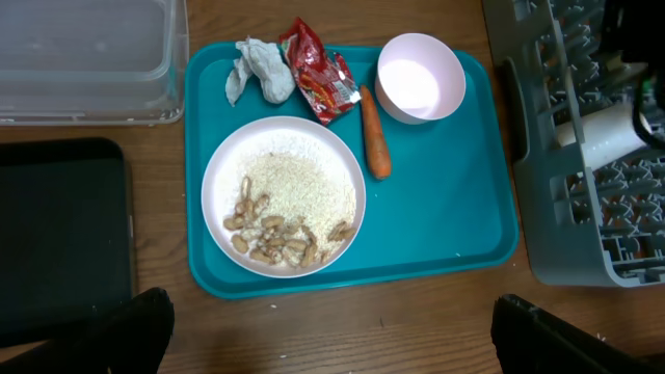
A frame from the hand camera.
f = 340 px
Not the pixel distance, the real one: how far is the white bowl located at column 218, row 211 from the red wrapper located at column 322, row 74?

212 millimeters

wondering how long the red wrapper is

120 millimeters

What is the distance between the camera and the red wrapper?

428 millimeters

